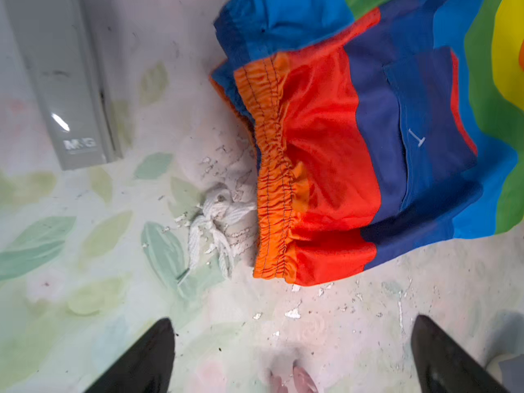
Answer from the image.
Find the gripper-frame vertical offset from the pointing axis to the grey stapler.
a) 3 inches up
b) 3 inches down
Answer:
a
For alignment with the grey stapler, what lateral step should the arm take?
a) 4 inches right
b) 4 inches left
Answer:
b
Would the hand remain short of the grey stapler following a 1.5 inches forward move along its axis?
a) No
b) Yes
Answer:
b
